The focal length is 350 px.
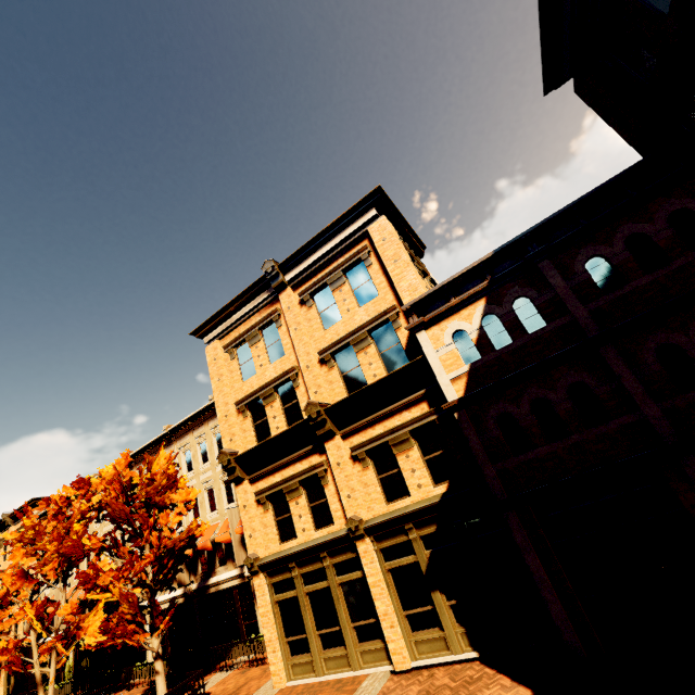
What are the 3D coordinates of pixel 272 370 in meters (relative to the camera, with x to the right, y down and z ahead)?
(-3.35, 1.04, 15.42)

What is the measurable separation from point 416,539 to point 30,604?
22061 mm

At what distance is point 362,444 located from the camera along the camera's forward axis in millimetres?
12320

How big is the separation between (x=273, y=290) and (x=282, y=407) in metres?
5.39

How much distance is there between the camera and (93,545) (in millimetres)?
13805

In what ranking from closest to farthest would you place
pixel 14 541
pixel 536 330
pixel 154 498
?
1. pixel 536 330
2. pixel 154 498
3. pixel 14 541

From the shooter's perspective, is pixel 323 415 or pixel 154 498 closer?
pixel 323 415

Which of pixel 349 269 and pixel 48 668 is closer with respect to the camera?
pixel 349 269

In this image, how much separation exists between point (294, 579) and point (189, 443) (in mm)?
14297

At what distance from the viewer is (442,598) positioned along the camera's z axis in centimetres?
1016

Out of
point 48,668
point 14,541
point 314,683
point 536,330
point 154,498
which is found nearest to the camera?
point 536,330

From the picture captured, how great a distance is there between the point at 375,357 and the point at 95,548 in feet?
43.6

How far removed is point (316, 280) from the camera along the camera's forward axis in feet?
49.0

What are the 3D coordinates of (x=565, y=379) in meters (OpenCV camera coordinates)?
(5.71, 0.84, 9.11)

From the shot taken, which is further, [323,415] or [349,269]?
[349,269]

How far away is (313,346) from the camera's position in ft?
47.9

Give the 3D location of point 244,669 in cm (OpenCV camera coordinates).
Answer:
(-454, 1425, 1538)

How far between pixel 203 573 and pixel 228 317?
51.0 ft

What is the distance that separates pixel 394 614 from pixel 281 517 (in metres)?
5.37

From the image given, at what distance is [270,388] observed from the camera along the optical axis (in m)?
15.0

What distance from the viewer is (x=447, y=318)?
1112 centimetres

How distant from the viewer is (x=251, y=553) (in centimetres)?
1384

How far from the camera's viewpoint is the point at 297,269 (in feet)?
50.9
